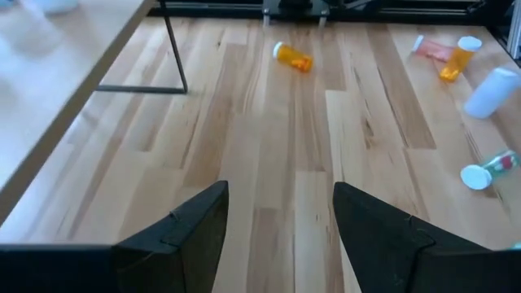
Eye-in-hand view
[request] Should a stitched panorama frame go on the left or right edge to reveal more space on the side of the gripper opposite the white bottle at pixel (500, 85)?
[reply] left
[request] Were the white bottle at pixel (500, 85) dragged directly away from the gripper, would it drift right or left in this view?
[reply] right
